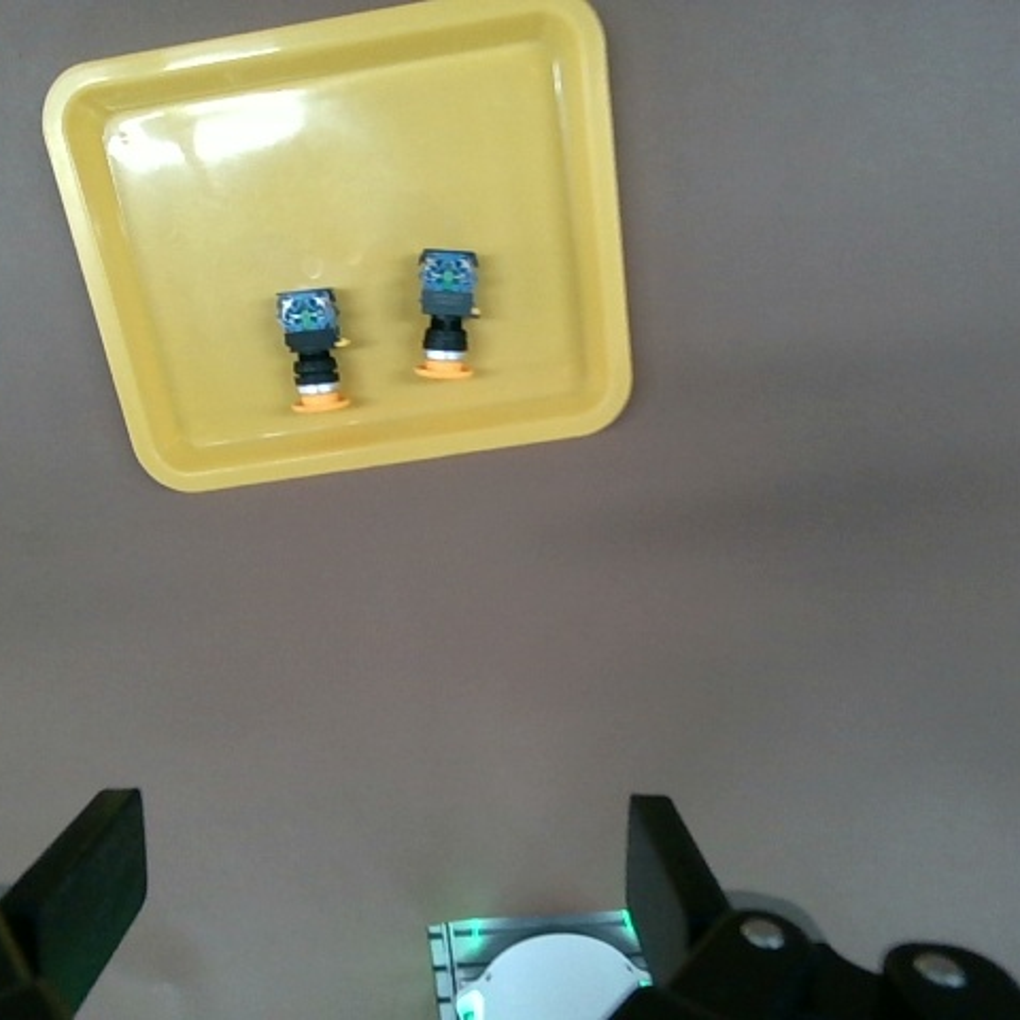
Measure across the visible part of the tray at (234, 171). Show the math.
Physical size ≈ 33.4 cm
Edge pixels: (86, 281), (616, 201)
Size in the image = √((616 - 86)² + (281 - 201)²) = 536 px
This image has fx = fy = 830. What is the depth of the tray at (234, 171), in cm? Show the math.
Depth = focal length · physical size / size in the image = 830 · 33.4 / 536 = 51.7 cm
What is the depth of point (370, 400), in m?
0.569
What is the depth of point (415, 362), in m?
0.560
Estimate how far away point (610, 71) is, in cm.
49.8
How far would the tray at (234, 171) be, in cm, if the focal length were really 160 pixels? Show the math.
Depth = focal length · physical size / size in the image = 160 · 33.4 / 536 = 10.0 cm
